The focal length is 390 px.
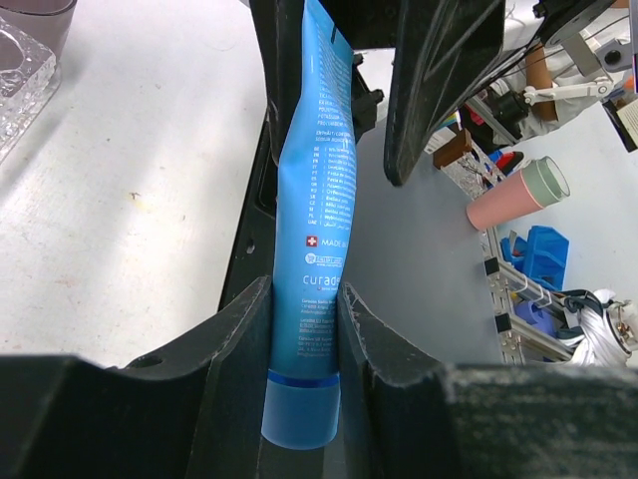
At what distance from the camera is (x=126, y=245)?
340 millimetres

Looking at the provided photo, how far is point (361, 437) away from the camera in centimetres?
6.0

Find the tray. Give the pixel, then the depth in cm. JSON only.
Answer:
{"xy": [22, 75], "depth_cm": 25.8}

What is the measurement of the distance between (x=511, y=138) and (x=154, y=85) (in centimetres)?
135.5

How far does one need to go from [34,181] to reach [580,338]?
3.111 ft

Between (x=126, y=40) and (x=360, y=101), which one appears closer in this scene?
(x=360, y=101)

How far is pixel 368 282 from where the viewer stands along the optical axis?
0.53 meters

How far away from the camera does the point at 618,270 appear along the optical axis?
6.829ft

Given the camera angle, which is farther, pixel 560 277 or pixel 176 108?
pixel 560 277

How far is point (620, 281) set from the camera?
81.09 inches

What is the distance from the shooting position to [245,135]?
49.1 cm

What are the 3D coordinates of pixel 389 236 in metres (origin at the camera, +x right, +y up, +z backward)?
(0.111, 0.012, -0.601)

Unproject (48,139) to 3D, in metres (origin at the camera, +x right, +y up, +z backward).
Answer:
(-0.232, 0.090, -0.334)

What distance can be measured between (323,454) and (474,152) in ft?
2.35

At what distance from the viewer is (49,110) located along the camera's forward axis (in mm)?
345

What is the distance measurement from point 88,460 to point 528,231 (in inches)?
104.39

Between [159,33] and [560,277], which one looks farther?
[560,277]

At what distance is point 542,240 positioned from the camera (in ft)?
7.08
